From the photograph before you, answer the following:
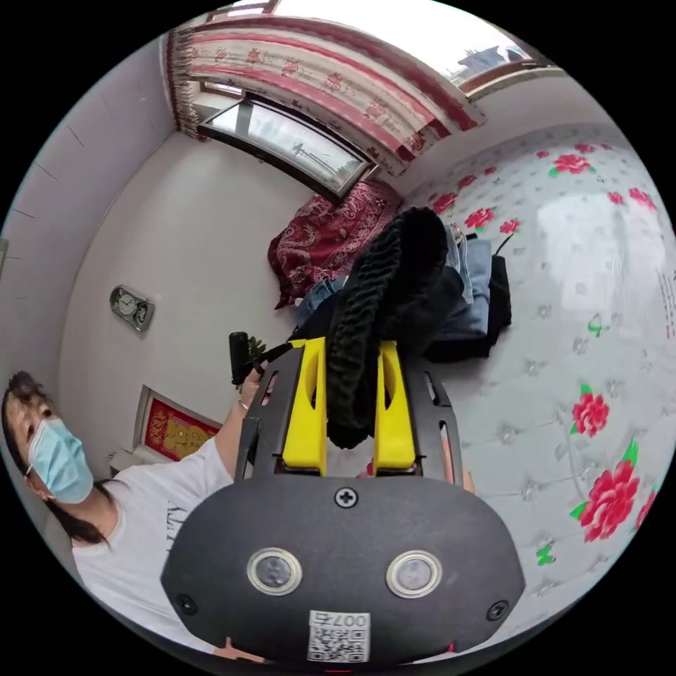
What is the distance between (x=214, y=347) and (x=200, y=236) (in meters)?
1.07

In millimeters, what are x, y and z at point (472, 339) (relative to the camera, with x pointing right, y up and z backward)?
(314, 14, -404)

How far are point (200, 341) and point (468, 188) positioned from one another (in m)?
2.35

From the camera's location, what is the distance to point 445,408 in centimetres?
7.3

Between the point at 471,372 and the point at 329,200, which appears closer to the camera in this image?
the point at 471,372

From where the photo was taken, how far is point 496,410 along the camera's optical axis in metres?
0.33

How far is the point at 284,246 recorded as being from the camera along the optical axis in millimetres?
1362

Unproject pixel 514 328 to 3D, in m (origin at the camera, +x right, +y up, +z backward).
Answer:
(0.422, 0.040, -0.363)

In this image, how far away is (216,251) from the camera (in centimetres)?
150.7

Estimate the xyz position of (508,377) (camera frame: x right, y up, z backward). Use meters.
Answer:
(0.372, -0.070, -0.334)

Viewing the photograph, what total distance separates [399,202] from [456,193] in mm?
731

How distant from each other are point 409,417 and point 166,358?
2.25 m

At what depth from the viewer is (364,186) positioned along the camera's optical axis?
1362 millimetres

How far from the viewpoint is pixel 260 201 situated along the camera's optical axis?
5.046 ft

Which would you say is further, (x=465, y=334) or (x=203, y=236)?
(x=203, y=236)

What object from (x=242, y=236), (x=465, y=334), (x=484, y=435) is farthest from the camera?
(x=242, y=236)

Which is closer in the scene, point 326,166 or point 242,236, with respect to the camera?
point 326,166

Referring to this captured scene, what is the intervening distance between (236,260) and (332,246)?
36.52 inches

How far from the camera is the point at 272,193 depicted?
154.9 centimetres

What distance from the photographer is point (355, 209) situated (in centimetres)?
136.9

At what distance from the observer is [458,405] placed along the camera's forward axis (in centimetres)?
41.1

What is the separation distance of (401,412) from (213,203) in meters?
2.29

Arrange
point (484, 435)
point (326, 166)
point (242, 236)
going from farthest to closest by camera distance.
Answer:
point (242, 236), point (326, 166), point (484, 435)
